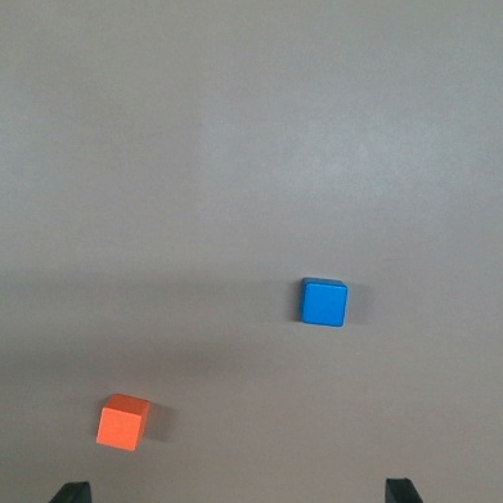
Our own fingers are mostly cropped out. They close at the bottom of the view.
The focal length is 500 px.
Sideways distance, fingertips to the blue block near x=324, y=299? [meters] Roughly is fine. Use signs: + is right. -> 0.08
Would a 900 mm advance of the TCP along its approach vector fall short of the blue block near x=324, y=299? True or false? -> false
